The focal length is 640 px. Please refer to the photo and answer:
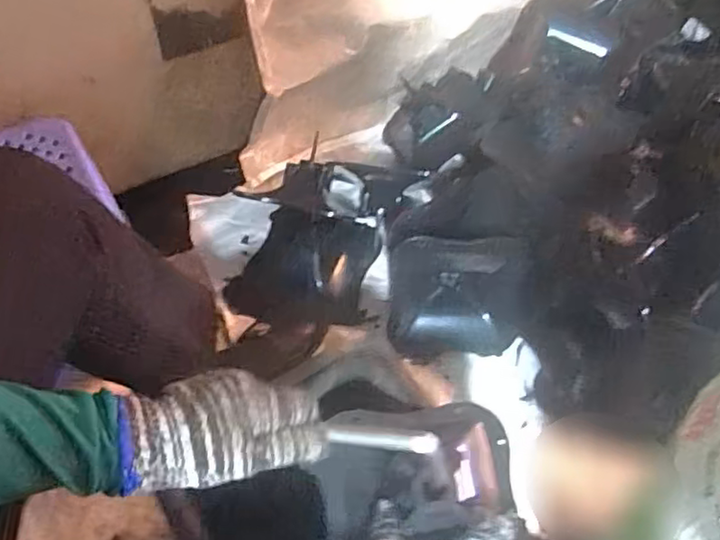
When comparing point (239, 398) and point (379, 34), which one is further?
point (379, 34)

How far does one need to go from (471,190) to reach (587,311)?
234 millimetres

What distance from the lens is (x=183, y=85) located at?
0.903 metres

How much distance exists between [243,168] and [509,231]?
42.9cm

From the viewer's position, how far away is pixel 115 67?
844 millimetres

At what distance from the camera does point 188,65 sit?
88.9cm

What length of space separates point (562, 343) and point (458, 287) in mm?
162

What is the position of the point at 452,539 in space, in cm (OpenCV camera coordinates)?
(7.1, 20.9, 49.3)

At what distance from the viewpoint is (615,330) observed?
0.847 m

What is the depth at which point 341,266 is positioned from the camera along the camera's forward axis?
42.05 inches

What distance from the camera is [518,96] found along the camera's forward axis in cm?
101.5

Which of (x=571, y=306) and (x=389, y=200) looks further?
(x=389, y=200)

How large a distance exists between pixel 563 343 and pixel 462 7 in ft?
1.763

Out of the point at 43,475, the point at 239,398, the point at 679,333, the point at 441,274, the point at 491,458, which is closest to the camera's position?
the point at 43,475

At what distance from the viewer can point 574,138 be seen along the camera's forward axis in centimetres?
87.1

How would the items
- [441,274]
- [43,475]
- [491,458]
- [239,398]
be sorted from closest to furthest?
[43,475]
[239,398]
[491,458]
[441,274]

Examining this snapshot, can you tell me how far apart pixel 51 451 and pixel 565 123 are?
743 mm

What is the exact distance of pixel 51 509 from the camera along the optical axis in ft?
2.515

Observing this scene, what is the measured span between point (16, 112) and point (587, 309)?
795mm

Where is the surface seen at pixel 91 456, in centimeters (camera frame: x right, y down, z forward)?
(-17.0, 11.8, 40.4)

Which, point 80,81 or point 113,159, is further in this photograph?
point 113,159

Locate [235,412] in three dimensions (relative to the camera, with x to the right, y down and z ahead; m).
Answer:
(-0.088, 0.100, 0.449)

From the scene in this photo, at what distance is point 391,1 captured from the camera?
936 millimetres
